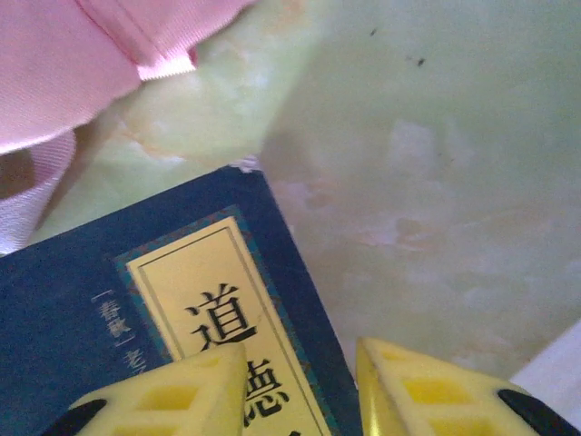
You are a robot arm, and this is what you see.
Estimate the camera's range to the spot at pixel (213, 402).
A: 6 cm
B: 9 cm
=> A
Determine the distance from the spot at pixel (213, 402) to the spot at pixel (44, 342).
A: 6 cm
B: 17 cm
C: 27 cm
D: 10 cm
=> A
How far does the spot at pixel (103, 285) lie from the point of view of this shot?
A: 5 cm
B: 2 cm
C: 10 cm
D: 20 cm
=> C
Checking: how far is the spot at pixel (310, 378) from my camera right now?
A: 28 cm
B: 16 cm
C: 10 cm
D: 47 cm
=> C
